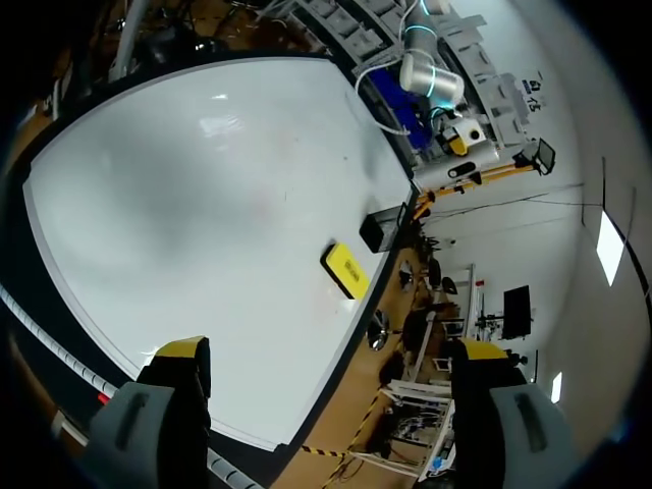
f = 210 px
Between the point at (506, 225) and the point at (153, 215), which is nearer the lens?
point at (153, 215)
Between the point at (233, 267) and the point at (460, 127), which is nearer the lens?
point at (233, 267)
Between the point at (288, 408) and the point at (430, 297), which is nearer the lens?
point at (288, 408)
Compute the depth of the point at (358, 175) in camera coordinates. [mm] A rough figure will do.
504
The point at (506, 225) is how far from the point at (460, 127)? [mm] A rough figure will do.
2701
